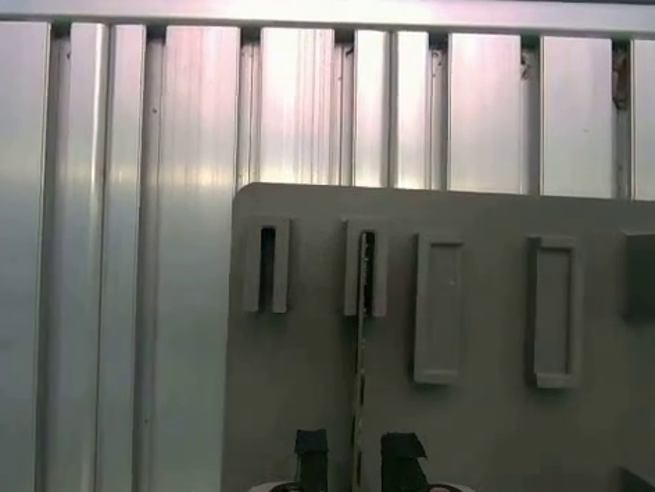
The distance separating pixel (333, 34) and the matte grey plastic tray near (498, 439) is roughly 18.0cm.
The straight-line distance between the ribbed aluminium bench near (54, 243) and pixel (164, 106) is 7.3cm.
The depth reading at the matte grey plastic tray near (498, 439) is 22.1cm.
